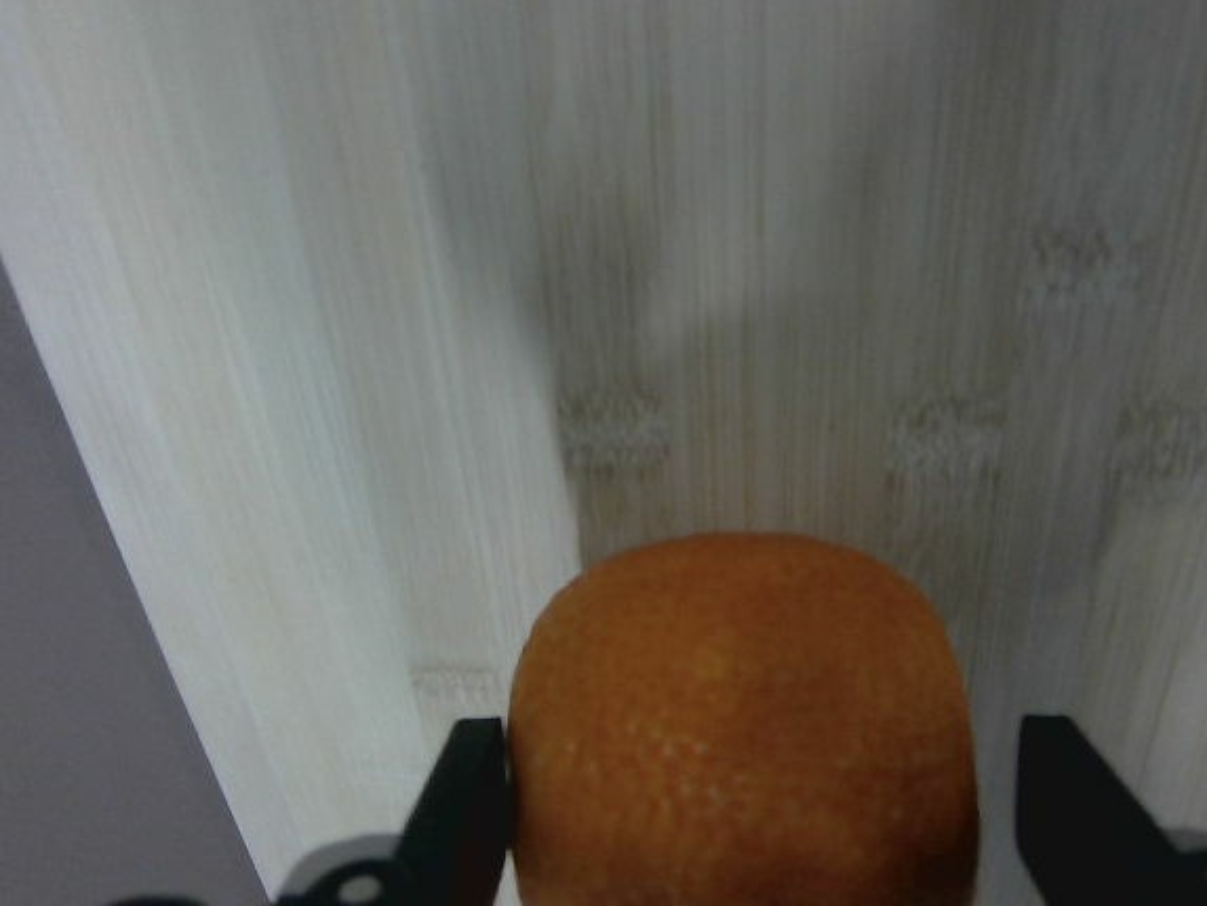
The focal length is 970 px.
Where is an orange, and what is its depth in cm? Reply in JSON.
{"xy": [742, 711], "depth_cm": 12.5}
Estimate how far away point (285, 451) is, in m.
0.168
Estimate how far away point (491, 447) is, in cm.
16.5
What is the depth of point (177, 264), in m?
0.151
